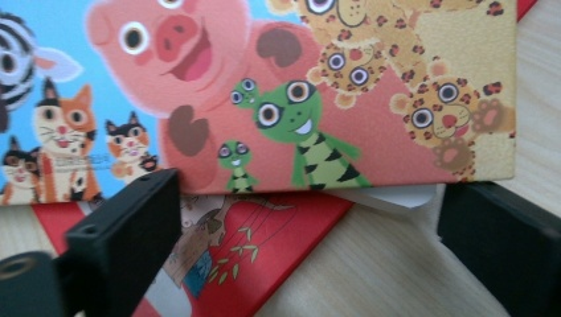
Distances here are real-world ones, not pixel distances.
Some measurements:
Q1. What's the distance between the point at (209, 114) and the point at (326, 211)? Use a full sentence.
A1. A straight line from the point at (209, 114) to the point at (326, 211) would be 5.2 centimetres long.

Q2. What's the distance between the point at (449, 124) and the point at (166, 159)? Use a full sentence.
A2. A straight line from the point at (449, 124) to the point at (166, 159) would be 7.7 centimetres long.

Q3. What's the distance between the point at (283, 239) and the point at (57, 218)? Use a full sentence.
A3. A straight line from the point at (283, 239) to the point at (57, 218) would be 8.8 centimetres long.

Q4. Estimate how far from the lens the point at (209, 114) is. Use a full sentence.
A4. In this image, the depth of the point at (209, 114) is roughly 8.0 centimetres.

Q5. Estimate the camera's range to the point at (326, 211). Use a full sentence.
A5. From where the picture was taken, the point at (326, 211) is about 10.1 centimetres away.

Q6. Which of the point at (166, 159) or the point at (57, 218) is the shorter distance from the camera? Use a full sentence.
A6. Comparing the point at (166, 159) and the point at (57, 218), the smaller distance from the camera belongs to the point at (166, 159).

